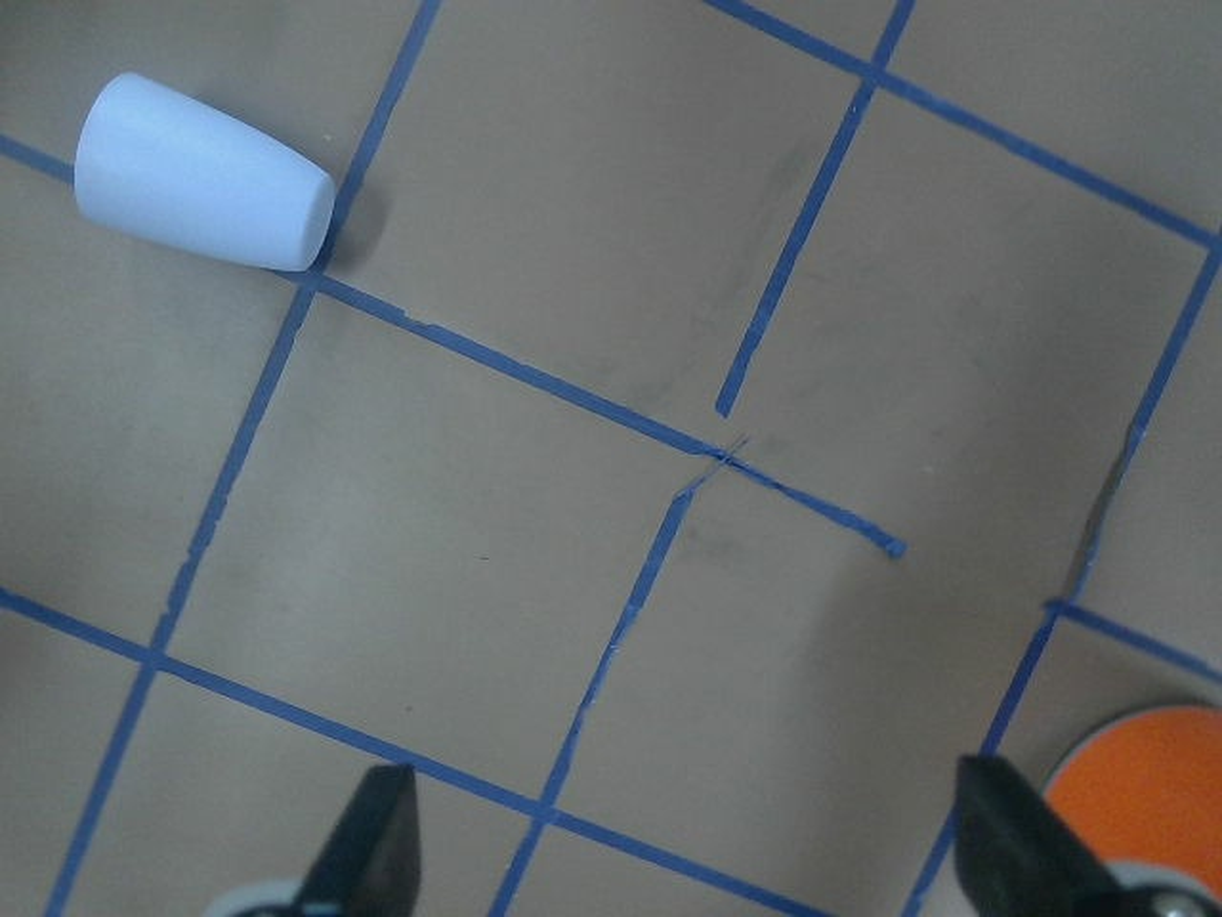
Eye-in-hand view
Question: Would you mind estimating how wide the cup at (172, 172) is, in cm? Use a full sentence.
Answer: The true width of the cup at (172, 172) is 7.0 cm.

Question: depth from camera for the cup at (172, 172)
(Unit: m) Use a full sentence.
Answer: The cup at (172, 172) appears at a camera distance of 0.426 m.

